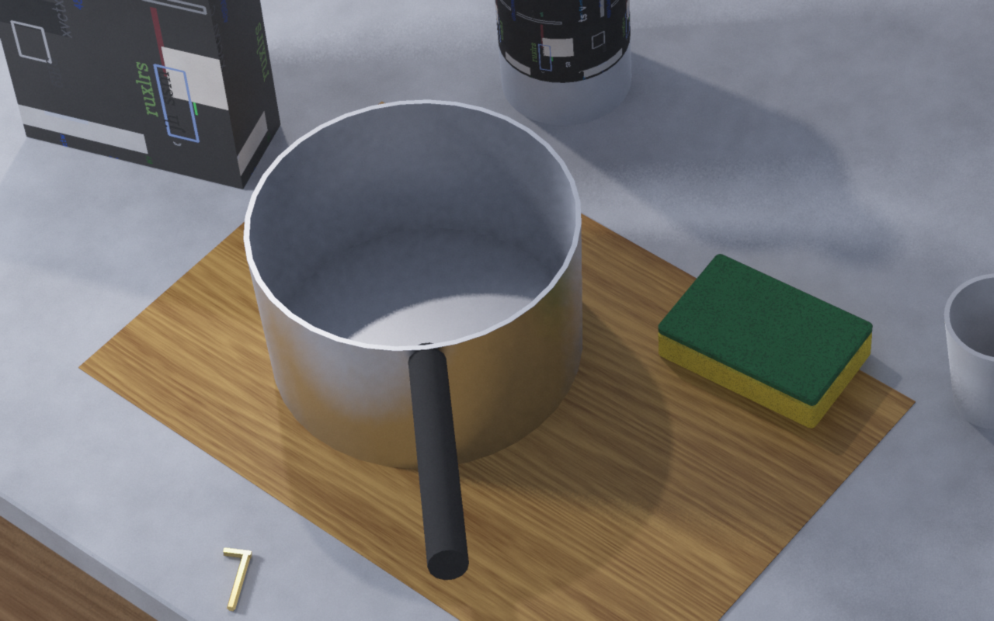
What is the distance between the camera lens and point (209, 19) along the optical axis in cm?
171.3

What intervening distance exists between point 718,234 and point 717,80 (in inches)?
5.46

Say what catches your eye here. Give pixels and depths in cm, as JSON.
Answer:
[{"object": "sponge", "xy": [765, 340], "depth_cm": 168.3}]

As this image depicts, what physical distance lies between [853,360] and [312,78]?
1.455ft

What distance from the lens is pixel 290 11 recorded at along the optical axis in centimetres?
193.8

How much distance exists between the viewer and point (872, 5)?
6.261ft

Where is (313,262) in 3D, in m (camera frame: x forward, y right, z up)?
(1.765, -0.116, 0.030)

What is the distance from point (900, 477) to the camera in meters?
1.648

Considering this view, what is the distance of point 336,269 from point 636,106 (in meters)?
0.240

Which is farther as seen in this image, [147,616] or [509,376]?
[147,616]

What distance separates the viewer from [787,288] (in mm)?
1709

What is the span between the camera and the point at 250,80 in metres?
1.795

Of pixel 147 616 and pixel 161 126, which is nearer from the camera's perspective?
pixel 161 126

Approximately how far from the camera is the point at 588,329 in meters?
1.734

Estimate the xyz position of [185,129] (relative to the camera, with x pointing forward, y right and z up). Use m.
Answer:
(1.802, -0.201, 0.117)

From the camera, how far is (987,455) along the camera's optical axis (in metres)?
1.654

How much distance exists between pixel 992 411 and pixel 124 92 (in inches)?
23.17
